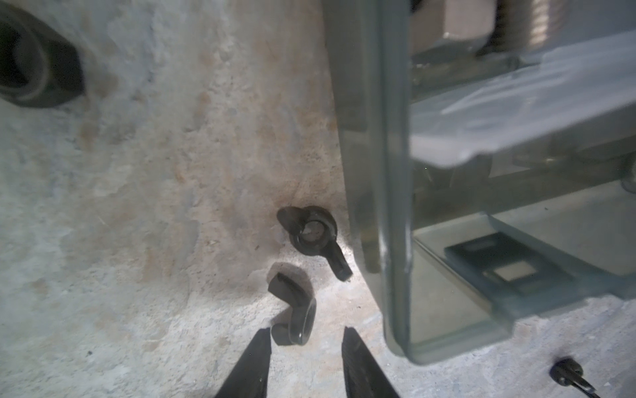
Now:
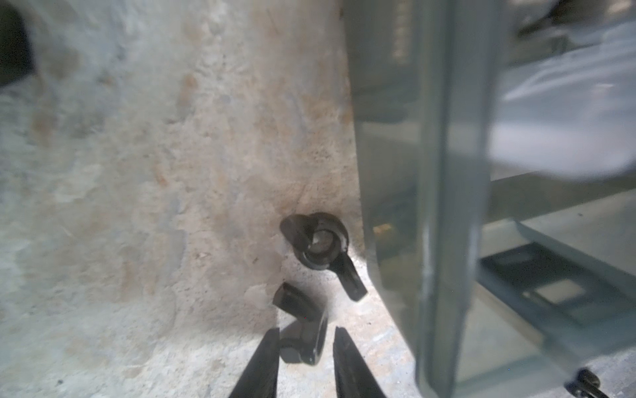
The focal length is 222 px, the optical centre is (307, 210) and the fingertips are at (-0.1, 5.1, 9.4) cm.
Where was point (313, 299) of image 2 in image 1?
[305, 285]
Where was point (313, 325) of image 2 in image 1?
[302, 310]
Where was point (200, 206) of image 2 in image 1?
[211, 200]
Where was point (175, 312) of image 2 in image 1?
[188, 292]
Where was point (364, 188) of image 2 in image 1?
[348, 185]
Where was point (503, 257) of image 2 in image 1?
[472, 245]
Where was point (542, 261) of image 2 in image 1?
[502, 247]
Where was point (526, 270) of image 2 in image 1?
[489, 254]
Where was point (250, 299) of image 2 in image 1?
[252, 282]
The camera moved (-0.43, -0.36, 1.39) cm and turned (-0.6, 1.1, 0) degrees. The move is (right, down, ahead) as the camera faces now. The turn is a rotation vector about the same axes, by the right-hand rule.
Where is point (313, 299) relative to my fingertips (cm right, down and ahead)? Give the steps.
Same point in image 1: (305, 285)
Lens distortion: small
With the camera's turn undone = (305, 285) rotated by (0.6, -1.1, 0) degrees = (301, 282)
Parallax in y = 282 - 299 = -17 px
Pixels from centre = 282 - 210 = 72 px
Depth = (focal length * move down - pixels from centre * move ahead) / parallax = (222 * (-0.36) - 72 * 1.39) / (-17) = (-79.92 - 100.08) / (-17) = -180 / (-17) = 10.6 cm
Right of the camera ~ 0.3 cm
Down from the camera ~ 3.9 cm
From the fingertips = (right, down, depth) - fingertips = (0.3, 3.9, 10.6) - (-0.1, 5.1, 9.4) = (0.4, -1.2, 1.2) cm
Would closing now pinch that exact spot? no
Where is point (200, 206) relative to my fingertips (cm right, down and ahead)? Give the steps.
Same point in image 1: (211, 200)
Lens distortion: small
With the camera's turn undone = (211, 200) rotated by (0.6, -1.1, 0) degrees = (206, 198)
Parallax in y = 198 - 206 = -8 px, too small to triangulate
Depth ~ 7.6 cm
Right of the camera = (x - centre x) * depth / focal length = (200 - 307) * 7.6 / 222 = -3.7 cm
Down from the camera = (y - centre y) * depth / focal length = (206 - 210) * 7.6 / 222 = -0.1 cm
From the fingertips = (right, down, depth) - fingertips = (-3.7, -0.1, 7.6) - (-0.1, 5.1, 9.4) = (-3.6, -5.2, -1.8) cm
Would closing now pinch that exact spot? no
